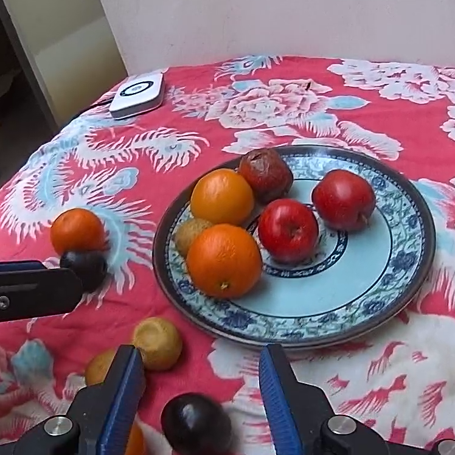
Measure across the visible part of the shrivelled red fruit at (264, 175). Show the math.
Physical size ≈ 2.5 cm
Opposite edges: (249, 185), (286, 162)
Size in the image = √((286 - 249)² + (185 - 162)²) = 44 px
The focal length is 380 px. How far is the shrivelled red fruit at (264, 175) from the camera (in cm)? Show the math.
Depth = focal length · physical size / size in the image = 380 · 2.5 / 44 = 21.6 cm
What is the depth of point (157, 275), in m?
0.185
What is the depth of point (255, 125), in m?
0.308
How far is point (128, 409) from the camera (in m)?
0.095
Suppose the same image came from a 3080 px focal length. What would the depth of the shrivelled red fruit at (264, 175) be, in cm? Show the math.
Depth = focal length · physical size / size in the image = 3080 · 2.5 / 44 = 175.0 cm
